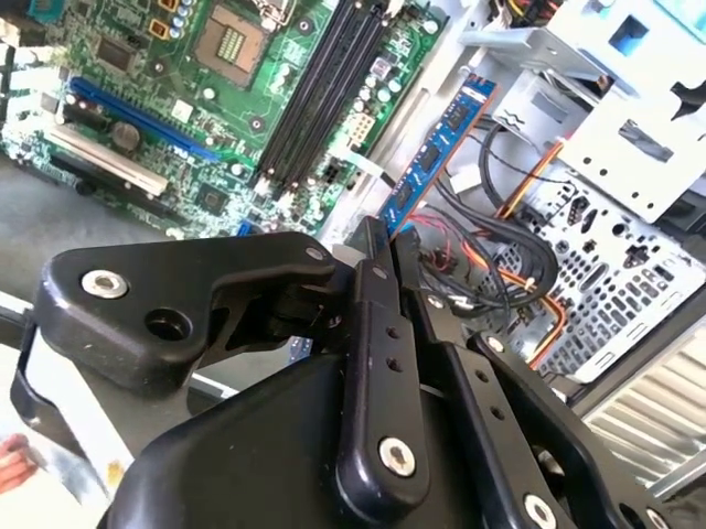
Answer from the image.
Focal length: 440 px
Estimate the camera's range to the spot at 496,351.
11.5 cm
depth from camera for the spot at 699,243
21.4 cm
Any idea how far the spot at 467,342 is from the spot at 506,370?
1.3 cm
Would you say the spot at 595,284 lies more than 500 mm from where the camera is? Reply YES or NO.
NO
